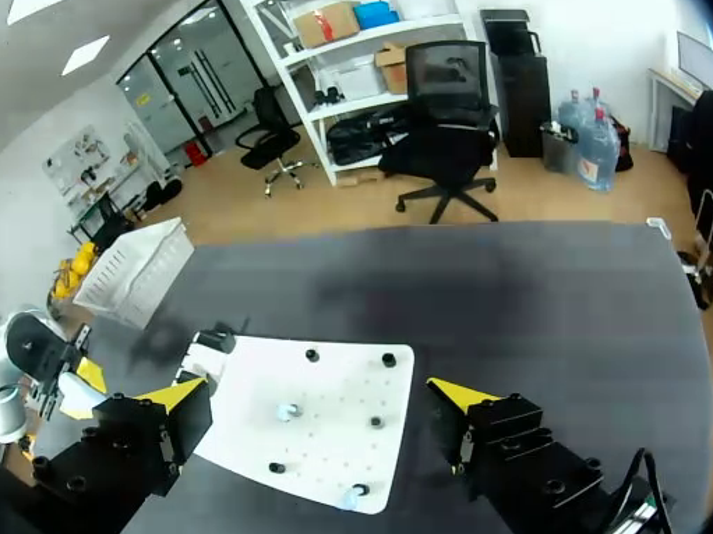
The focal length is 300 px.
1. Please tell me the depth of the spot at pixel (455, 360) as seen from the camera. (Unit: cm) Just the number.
25.4
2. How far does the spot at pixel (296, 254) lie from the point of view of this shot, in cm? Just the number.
43.7
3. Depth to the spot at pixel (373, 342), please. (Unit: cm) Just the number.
29.4
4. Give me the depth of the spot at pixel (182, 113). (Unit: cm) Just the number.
349.9
